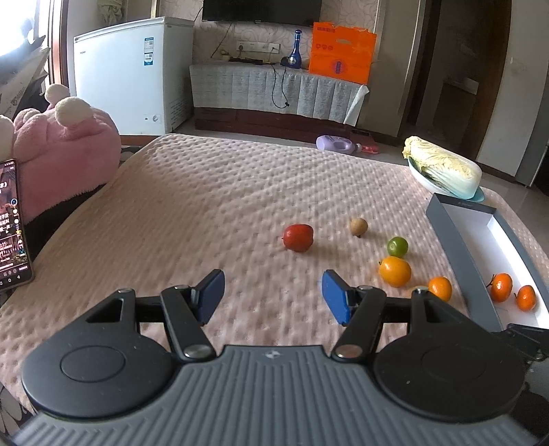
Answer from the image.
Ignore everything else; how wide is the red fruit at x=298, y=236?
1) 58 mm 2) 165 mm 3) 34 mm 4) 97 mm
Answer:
3)
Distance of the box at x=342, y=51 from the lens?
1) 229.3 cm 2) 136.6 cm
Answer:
2)
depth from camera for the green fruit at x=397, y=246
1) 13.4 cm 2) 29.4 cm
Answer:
2)
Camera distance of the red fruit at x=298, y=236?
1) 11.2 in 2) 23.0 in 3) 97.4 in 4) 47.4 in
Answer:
1)
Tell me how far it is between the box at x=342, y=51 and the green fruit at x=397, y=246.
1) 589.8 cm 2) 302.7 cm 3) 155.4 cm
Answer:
3)
